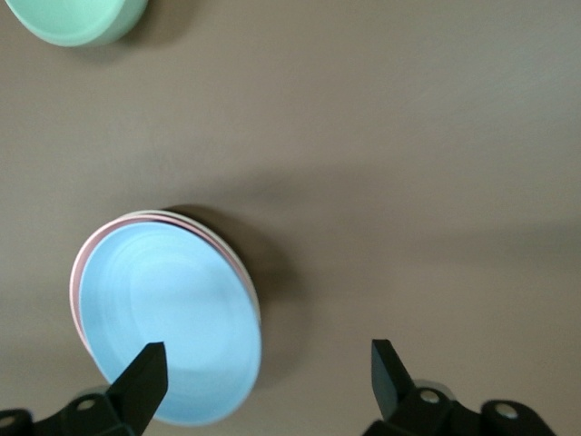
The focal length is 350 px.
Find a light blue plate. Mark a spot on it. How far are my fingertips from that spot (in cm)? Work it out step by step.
Where the fingertips would meet: pixel (269, 347), depth ≈ 16.4 cm
Light blue plate: pixel (156, 283), depth ≈ 33.1 cm
Forward = object depth - fingertip depth = 33.1 - 16.4 = 16.7 cm
Right of the fingertips ≈ -11.8 cm
Down from the fingertips ≈ 0.1 cm
Total distance = sqrt(forward^2 + right^2 + down^2) = sqrt(16.7^2 + (-11.8)^2 + 0.1^2) = 20.4 cm
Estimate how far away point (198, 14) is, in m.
0.294
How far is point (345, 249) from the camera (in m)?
0.312
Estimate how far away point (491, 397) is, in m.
0.305
